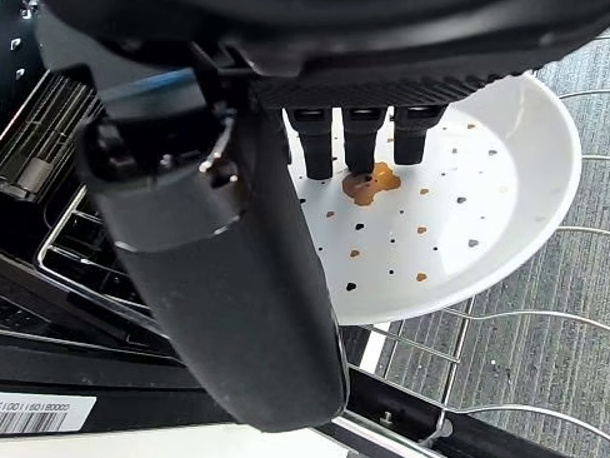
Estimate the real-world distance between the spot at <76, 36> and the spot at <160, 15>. 15 millimetres
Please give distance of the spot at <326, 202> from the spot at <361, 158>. 28 millimetres
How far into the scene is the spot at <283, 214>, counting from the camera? 62 millimetres
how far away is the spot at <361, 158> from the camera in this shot 176 millimetres
